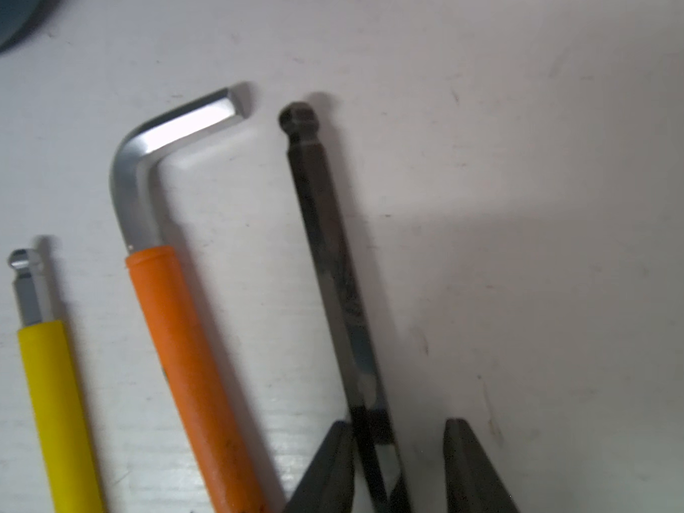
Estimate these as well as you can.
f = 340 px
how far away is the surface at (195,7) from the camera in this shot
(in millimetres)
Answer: 97 mm
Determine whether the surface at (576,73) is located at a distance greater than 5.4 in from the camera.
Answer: No
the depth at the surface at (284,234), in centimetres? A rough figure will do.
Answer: 10 cm
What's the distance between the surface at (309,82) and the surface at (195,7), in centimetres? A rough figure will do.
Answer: 4 cm
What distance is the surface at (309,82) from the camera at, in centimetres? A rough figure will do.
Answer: 9 cm
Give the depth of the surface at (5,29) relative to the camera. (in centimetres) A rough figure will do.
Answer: 10 cm
